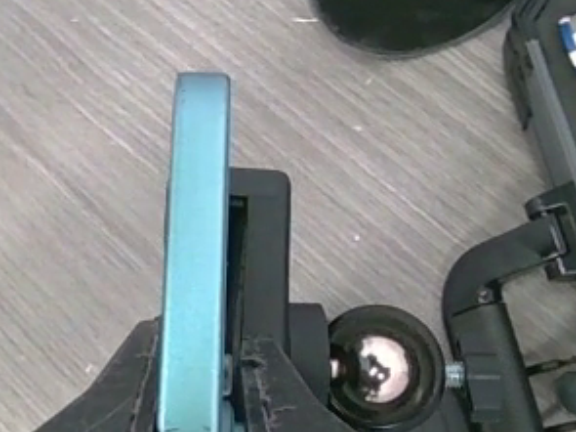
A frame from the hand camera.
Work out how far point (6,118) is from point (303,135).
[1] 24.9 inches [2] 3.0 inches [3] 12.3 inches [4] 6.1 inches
[4] 6.1 inches
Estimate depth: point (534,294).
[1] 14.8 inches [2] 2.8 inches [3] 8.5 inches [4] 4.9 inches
[1] 14.8 inches
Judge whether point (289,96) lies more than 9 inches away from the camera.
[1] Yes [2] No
[1] Yes
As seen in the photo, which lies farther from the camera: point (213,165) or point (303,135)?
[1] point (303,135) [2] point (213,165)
[1] point (303,135)
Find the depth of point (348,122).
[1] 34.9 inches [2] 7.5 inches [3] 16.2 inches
[3] 16.2 inches
